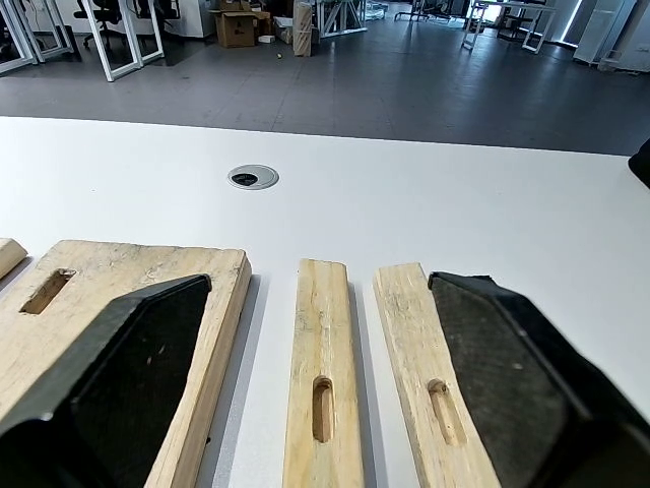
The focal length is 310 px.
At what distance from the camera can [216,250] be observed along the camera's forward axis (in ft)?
0.739

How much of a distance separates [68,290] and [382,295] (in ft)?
0.654

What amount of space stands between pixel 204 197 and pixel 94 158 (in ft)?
0.549

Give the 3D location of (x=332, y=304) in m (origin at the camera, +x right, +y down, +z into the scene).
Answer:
(0.006, 0.027, 0.199)

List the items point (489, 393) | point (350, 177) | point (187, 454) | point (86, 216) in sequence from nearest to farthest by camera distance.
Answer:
point (489, 393)
point (187, 454)
point (86, 216)
point (350, 177)

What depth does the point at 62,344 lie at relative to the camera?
0.542 ft

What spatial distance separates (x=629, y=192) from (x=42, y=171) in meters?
0.699

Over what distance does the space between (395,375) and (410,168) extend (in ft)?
0.971

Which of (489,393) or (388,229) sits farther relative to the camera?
(388,229)

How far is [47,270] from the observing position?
20.3cm

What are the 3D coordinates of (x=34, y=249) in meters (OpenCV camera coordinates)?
(-0.239, -0.011, 0.254)

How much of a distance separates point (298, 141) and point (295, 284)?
0.269 m

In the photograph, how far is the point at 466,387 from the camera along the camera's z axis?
0.076 m

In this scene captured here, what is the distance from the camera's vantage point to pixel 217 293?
19.7cm

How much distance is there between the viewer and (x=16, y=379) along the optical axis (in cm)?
15.0

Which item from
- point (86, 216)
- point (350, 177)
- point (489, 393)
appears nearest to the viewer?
point (489, 393)

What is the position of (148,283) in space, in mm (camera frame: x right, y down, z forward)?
(-112, 13, 200)

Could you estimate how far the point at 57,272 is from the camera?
0.203m

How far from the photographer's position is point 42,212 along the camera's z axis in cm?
29.0

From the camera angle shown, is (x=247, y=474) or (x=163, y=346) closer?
(x=163, y=346)

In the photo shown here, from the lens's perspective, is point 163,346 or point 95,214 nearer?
point 163,346

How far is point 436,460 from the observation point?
5.47 inches

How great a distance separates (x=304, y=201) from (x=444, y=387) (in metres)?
0.226
